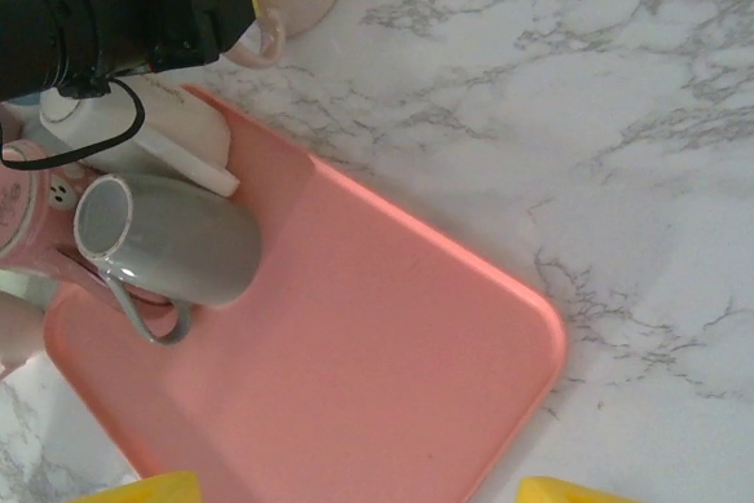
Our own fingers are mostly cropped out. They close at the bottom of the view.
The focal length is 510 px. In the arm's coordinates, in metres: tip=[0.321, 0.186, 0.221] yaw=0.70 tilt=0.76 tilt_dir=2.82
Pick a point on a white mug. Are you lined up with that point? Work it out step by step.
White mug: pixel (181, 142)
Spot straight below the gripper: (528, 437)
Gap right in the image ≈ -0.207 m
Gap up in the image ≈ 0.192 m
Image right, in the arm's axes = (cos(yaw), sin(yaw)) = (cos(0.70), sin(0.70)) = (0.765, 0.644)
Image up, in the arm's axes = (-sin(yaw), cos(yaw)) = (-0.644, 0.765)
Move = gap right * image right + gap up * image up = -0.207 * (0.765, 0.644) + 0.192 * (-0.644, 0.765) = (-0.282, 0.014) m
Goal = tip + move = (0.321, 0.186) + (-0.282, 0.014) = (0.039, 0.200) m
Distance to move = sqrt((-0.282)^2 + 0.014^2) = 0.282 m
Lined up (within 0.02 m)? 0.282 >= 0.02, so no
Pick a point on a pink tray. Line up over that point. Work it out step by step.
Pink tray: pixel (343, 405)
Spot straight below the gripper: (528, 437)
Gap right in the image ≈ -0.111 m
Gap up in the image ≈ 0.017 m
Image right, in the arm's axes = (cos(yaw), sin(yaw)) = (cos(0.70), sin(0.70)) = (0.765, 0.644)
Image up, in the arm's axes = (-sin(yaw), cos(yaw)) = (-0.644, 0.765)
Move = gap right * image right + gap up * image up = -0.111 * (0.765, 0.644) + 0.017 * (-0.644, 0.765) = (-0.096, -0.058) m
Goal = tip + move = (0.321, 0.186) + (-0.096, -0.058) = (0.225, 0.128) m
Distance to move = sqrt((-0.096)^2 + (-0.058)^2) = 0.112 m
Lined up to begin with (within 0.02 m)? 0.112 >= 0.02, so no
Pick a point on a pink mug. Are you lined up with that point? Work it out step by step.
Pink mug: pixel (17, 211)
Spot straight below the gripper: (528, 437)
Gap right in the image ≈ -0.283 m
Gap up in the image ≈ 0.135 m
Image right, in the arm's axes = (cos(yaw), sin(yaw)) = (cos(0.70), sin(0.70)) = (0.765, 0.644)
Image up, in the arm's axes = (-sin(yaw), cos(yaw)) = (-0.644, 0.765)
Move = gap right * image right + gap up * image up = -0.283 * (0.765, 0.644) + 0.135 * (-0.644, 0.765) = (-0.303, -0.079) m
Goal = tip + move = (0.321, 0.186) + (-0.303, -0.079) = (0.018, 0.107) m
Distance to move = sqrt((-0.303)^2 + (-0.079)^2) = 0.313 m
Lined up (within 0.02 m)? 0.313 >= 0.02, so no
